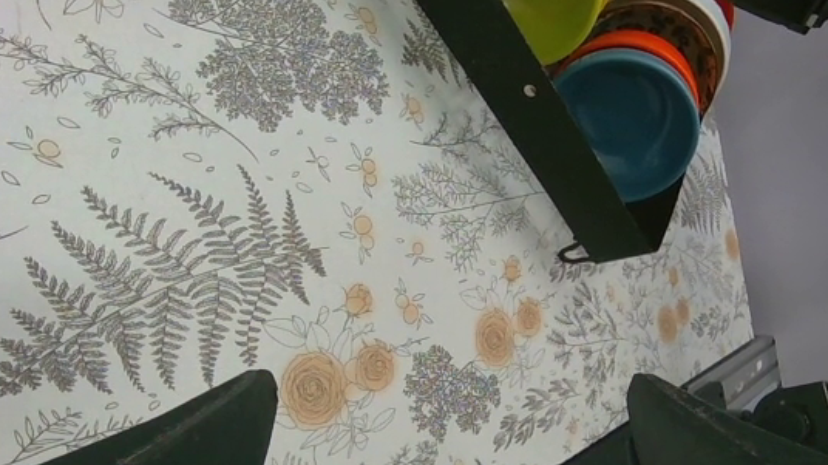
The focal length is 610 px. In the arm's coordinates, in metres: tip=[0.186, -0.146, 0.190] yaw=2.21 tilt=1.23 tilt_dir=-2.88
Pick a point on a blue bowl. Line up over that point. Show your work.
Blue bowl: pixel (631, 121)
Where the gripper would land: (172, 402)
Error right in the picture ≈ 0.275 m
Error up in the picture ≈ 0.212 m
Picture right, in the arm's axes = (cos(yaw), sin(yaw)) = (cos(2.21), sin(2.21)) = (-0.597, 0.803)
Picture up, in the arm's axes = (-sin(yaw), cos(yaw)) = (-0.803, -0.597)
Move = error right · picture right + error up · picture up = 0.275 · (-0.597, 0.803) + 0.212 · (-0.803, -0.597) = (-0.334, 0.094) m
Target = tip + move = (0.186, -0.146) + (-0.334, 0.094) = (-0.148, -0.052) m
Length of the move = √((-0.334)² + 0.094²) = 0.347 m
Lined up already (within 0.02 m)? 0.347 ≥ 0.02, so no
